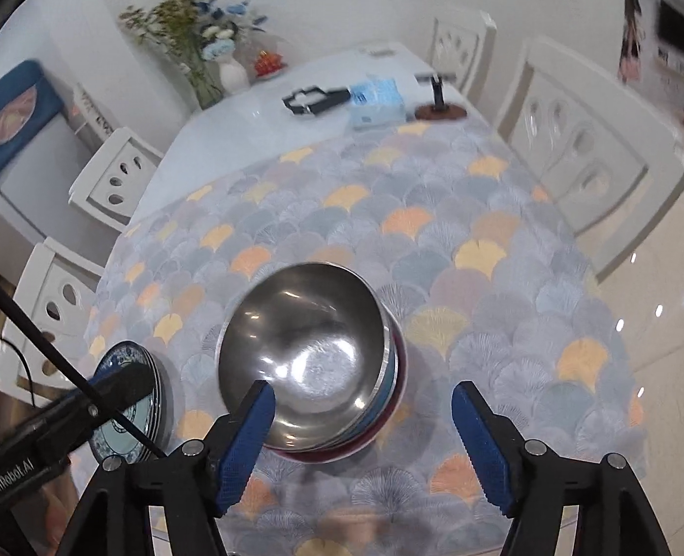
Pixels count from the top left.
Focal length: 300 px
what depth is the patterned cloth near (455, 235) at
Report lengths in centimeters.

Approx. 30.4 centimeters

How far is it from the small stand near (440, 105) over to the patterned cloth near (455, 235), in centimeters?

Approx. 28.4 centimeters

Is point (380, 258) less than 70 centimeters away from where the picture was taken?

Yes

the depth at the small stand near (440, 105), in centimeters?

Approx. 43.4 centimeters

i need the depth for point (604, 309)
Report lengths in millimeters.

Approx. 211 millimeters

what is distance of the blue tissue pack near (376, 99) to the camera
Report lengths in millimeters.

Approx. 441 millimeters

